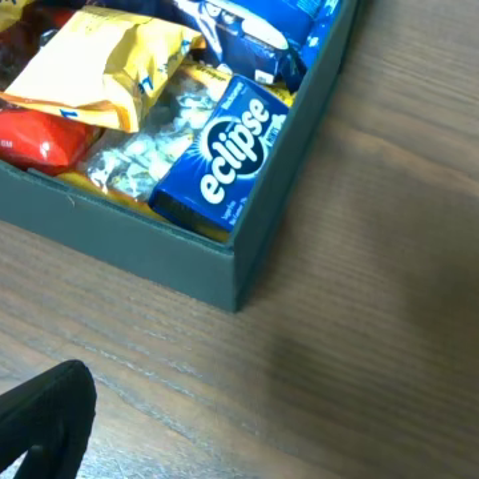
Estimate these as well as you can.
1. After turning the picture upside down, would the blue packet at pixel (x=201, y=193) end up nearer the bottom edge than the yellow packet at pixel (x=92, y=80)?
no
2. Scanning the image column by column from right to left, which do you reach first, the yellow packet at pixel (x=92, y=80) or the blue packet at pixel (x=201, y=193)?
the blue packet
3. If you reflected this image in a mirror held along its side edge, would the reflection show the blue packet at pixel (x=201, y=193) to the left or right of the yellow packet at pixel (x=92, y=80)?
left
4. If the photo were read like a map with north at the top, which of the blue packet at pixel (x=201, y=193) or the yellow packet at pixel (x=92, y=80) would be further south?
the blue packet
